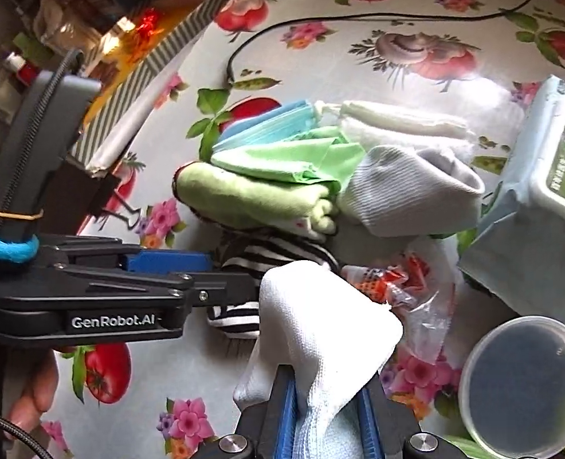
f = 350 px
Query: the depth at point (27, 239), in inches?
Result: Maybe 4.4 inches.
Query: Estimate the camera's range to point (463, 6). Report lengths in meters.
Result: It's 0.309 meters away.
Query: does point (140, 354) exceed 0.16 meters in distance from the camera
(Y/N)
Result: Y
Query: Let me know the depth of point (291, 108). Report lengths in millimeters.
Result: Maybe 270 millimeters.
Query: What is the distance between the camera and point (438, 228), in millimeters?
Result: It's roughly 191 millimeters from the lens.
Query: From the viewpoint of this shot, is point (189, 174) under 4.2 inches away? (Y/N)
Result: N
